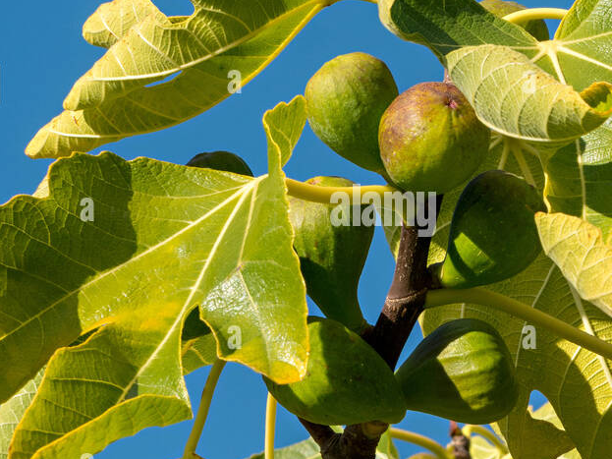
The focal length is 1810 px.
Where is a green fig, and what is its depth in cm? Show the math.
Pixel: (331, 256)
Edges: (311, 176), (347, 326)
Size in the image = sqrt((347 - 311)^2 + (326 - 176)^2) = 154 px
Real size: about 6.3 cm
Depth = focal length * real size / size in the image = 1810 * 6.3 / 154 = 74.0 cm
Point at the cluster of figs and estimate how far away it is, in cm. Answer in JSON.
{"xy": [432, 386], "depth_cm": 72.6}
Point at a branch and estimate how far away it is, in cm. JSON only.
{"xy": [363, 446], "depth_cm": 73.5}
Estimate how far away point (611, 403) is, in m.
0.784
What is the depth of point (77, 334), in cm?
71.3
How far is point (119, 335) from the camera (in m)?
0.698
